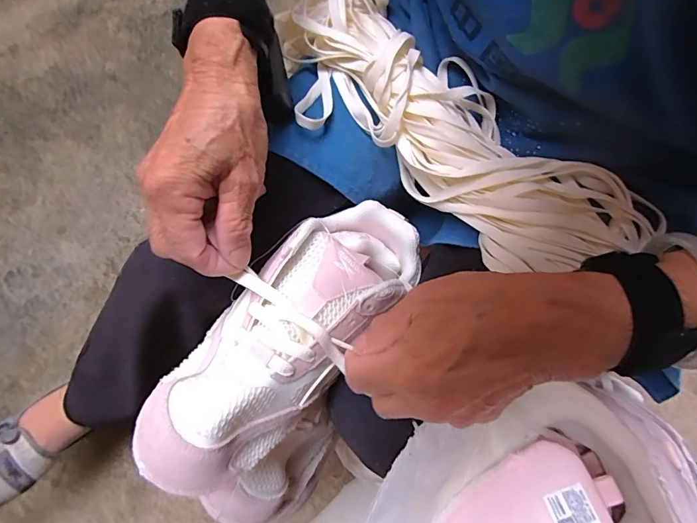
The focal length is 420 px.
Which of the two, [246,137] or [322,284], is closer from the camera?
[246,137]

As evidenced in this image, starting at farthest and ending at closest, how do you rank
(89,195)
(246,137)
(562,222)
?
(89,195) > (562,222) > (246,137)

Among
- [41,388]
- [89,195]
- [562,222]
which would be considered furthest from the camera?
[89,195]

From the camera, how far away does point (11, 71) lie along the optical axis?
2.752ft

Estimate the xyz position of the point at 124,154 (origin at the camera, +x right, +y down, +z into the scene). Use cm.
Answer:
(-40.7, -19.9, 77.5)

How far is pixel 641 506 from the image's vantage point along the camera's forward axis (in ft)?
0.933

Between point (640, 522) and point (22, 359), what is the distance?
810 mm

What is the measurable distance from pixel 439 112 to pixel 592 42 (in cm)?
10.3

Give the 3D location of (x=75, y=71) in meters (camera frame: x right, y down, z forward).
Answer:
(-0.539, -0.380, 0.831)

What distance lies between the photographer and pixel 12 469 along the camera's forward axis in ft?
1.664

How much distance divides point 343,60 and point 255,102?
0.374 ft

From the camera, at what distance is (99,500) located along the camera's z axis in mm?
627

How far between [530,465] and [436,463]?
61mm

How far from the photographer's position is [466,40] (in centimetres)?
28.2

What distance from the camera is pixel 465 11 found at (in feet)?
0.892

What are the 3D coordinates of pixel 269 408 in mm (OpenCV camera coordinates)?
(-48, 89, 268)

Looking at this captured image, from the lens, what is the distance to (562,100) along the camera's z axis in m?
0.265

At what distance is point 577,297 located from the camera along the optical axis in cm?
18.9

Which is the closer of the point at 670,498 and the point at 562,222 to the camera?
the point at 670,498

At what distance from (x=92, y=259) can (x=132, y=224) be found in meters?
0.086

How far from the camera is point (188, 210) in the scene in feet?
0.768

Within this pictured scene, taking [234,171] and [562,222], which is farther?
[562,222]

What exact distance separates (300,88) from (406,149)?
102mm
